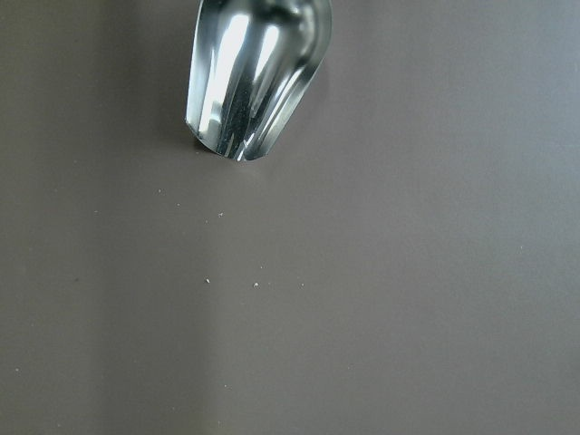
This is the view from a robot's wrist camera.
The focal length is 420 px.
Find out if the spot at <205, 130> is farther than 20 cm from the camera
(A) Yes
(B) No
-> (A) Yes
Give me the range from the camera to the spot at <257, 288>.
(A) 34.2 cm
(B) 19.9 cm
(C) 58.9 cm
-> (A) 34.2 cm
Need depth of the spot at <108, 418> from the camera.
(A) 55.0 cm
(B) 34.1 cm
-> (B) 34.1 cm
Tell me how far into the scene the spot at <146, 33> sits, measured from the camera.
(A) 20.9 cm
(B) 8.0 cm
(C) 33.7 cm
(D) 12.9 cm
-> (C) 33.7 cm
